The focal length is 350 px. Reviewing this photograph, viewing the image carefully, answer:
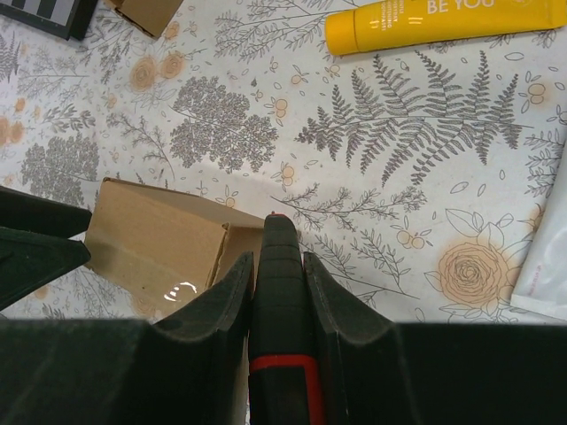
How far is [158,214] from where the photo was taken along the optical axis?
0.210m

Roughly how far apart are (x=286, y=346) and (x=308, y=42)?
0.272 m

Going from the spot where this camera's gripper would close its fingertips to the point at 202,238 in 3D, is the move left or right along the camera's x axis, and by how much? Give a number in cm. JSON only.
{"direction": "left", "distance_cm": 4.4}

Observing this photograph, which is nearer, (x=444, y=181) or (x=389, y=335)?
(x=389, y=335)

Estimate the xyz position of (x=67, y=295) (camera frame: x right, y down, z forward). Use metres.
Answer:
(-0.249, 0.091, 0.397)

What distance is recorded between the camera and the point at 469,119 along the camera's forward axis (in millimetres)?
234

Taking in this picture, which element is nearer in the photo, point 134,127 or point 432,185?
point 432,185

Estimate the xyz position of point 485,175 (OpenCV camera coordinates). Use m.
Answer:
(0.133, -0.027, 0.227)

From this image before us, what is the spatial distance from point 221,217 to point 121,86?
26.5cm

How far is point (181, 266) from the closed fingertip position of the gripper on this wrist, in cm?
7.6

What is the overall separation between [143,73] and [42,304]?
11.79 inches

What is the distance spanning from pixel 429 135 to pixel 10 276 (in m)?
0.270

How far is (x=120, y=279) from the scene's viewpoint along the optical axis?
0.714 ft

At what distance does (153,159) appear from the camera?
0.356m

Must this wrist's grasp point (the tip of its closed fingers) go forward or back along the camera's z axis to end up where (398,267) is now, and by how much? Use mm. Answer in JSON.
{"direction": "forward", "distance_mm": 96}

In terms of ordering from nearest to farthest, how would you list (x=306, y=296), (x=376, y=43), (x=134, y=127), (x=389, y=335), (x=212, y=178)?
(x=389, y=335), (x=306, y=296), (x=376, y=43), (x=212, y=178), (x=134, y=127)

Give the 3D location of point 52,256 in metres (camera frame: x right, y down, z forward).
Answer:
(-0.128, 0.022, 0.191)

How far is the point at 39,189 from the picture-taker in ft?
1.439

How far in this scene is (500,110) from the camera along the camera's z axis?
0.226m

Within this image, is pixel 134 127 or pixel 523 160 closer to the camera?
pixel 523 160

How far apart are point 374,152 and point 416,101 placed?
46mm

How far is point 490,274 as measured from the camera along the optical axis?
0.221m

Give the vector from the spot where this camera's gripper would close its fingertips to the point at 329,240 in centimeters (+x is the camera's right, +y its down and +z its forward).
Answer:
(3.6, -0.1, 11.9)

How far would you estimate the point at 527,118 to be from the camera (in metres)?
0.219

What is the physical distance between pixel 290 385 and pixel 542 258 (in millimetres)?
192

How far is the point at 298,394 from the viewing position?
79 mm

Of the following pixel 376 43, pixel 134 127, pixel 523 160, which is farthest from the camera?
pixel 134 127
